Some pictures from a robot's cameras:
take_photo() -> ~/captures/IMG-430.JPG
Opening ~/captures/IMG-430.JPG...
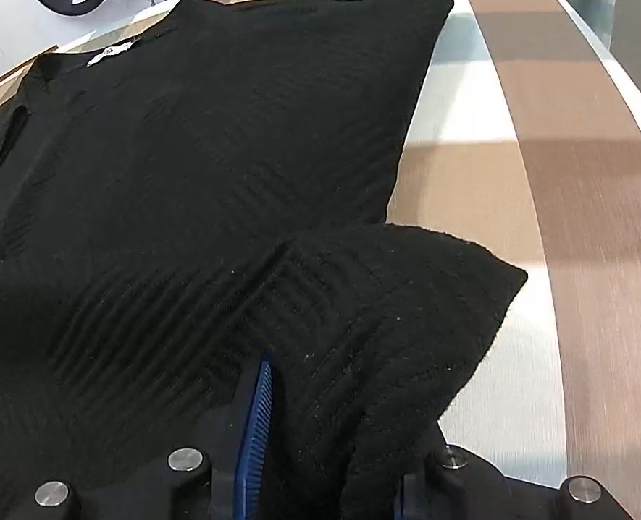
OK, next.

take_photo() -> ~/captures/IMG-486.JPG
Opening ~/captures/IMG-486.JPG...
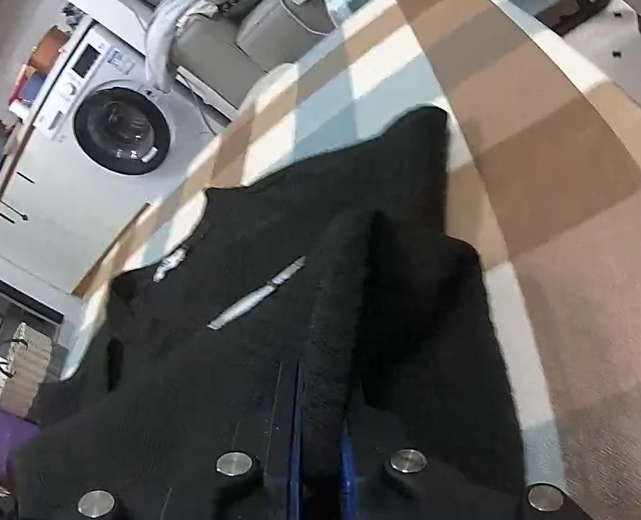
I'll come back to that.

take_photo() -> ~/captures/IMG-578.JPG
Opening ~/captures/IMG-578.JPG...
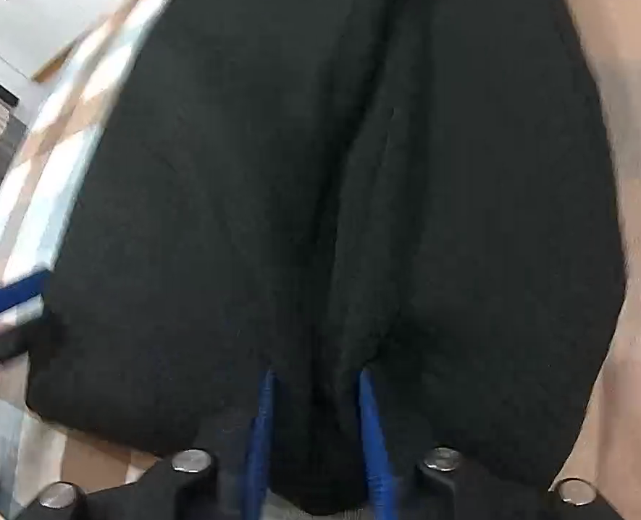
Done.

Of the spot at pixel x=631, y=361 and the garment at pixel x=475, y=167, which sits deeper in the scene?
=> the garment at pixel x=475, y=167
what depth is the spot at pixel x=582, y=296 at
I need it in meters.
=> 0.140 metres
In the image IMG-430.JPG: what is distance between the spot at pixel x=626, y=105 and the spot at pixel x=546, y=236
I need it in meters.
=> 0.106 metres
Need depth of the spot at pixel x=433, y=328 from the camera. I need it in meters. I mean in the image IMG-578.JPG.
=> 0.155 metres
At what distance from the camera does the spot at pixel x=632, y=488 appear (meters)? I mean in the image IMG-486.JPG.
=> 0.097 metres
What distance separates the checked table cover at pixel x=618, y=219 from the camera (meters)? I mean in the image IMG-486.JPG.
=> 0.144 metres
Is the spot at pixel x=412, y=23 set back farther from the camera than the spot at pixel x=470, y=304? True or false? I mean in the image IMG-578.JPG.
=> true
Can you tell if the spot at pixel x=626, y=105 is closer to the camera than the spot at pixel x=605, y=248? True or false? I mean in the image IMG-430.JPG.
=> false
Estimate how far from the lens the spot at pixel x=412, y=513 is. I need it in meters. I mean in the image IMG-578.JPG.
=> 0.070 metres
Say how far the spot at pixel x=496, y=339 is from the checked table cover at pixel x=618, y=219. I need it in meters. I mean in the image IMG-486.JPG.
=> 0.069 metres
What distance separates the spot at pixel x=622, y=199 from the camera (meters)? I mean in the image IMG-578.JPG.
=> 0.162 metres
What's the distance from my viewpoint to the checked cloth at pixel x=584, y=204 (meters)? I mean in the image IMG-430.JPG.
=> 0.158 metres
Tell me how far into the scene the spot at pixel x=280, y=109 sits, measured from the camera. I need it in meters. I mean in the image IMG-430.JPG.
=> 0.209 metres
